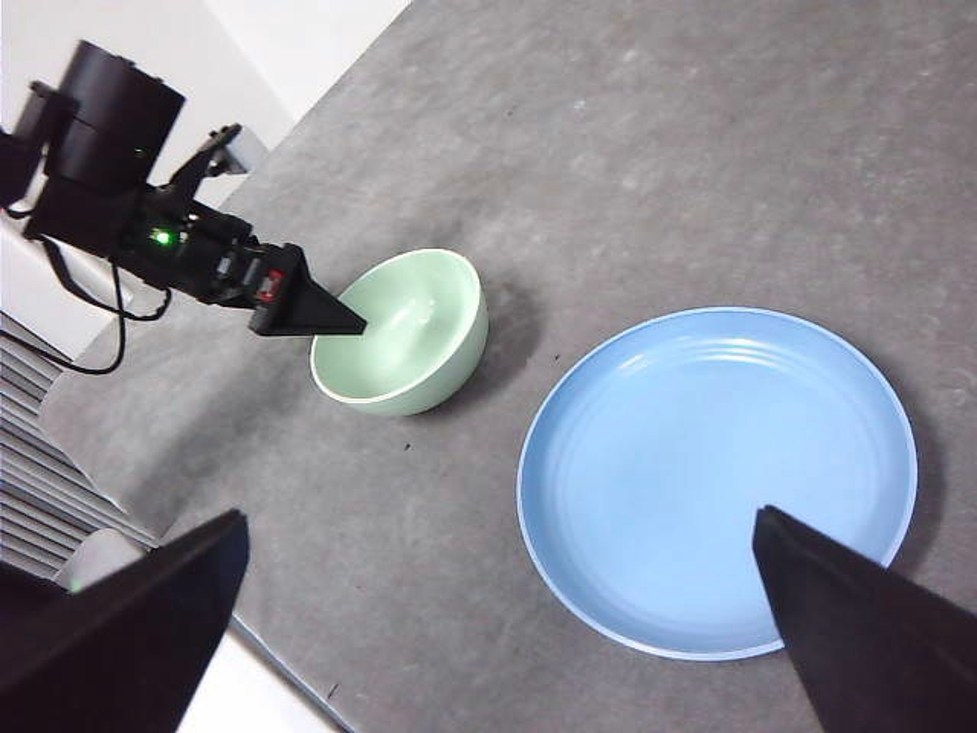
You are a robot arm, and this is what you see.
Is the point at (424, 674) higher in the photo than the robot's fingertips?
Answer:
no
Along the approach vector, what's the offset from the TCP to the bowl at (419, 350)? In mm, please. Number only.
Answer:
389
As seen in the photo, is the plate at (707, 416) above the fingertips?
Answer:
yes
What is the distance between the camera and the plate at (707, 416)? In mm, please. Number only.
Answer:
392
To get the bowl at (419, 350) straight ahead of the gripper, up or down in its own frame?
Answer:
down
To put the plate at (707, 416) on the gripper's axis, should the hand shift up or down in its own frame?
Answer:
down
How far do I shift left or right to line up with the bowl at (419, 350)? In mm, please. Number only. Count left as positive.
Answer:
+62
